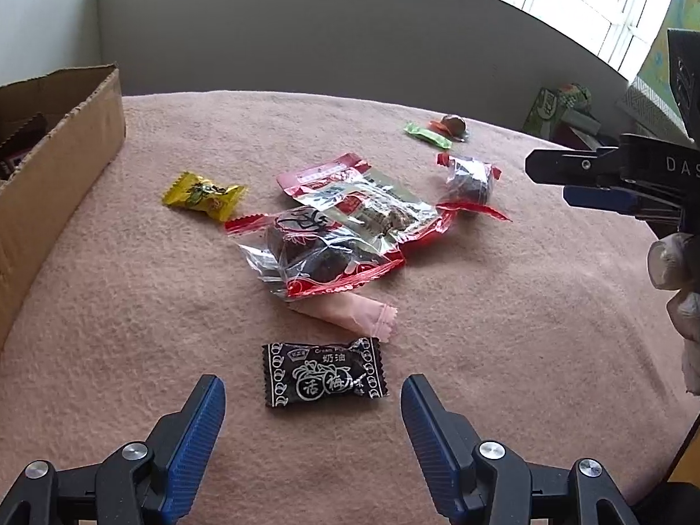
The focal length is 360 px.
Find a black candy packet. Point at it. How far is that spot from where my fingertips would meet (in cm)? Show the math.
Where the fingertips would meet: at (313, 382), depth: about 13.1 cm
Black candy packet: at (324, 374), depth: about 13.8 cm
Ahead = object depth - fingertip depth = 13.8 - 13.1 = 0.7 cm
Right of the fingertips: about 0.5 cm
Down from the fingertips: about -0.1 cm
Total distance = sqrt(ahead^2 + right^2 + down^2) = sqrt(0.7^2 + 0.5^2 + (-0.1)^2) = 0.9 cm
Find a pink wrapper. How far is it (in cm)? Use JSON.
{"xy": [349, 316], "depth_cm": 16.1}
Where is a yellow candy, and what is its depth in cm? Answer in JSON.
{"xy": [203, 193], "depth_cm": 19.5}
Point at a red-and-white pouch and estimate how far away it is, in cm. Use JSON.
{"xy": [355, 193], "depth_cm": 21.0}
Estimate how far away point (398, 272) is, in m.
0.191
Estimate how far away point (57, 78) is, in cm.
18.9
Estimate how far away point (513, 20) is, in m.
0.567
